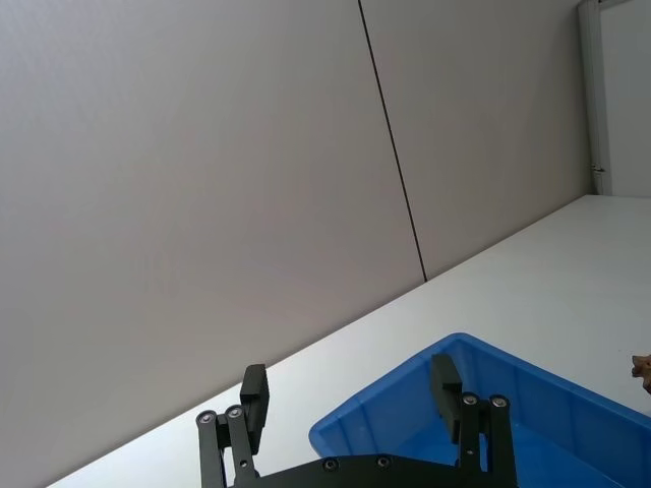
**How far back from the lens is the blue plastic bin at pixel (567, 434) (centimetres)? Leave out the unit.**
30.2

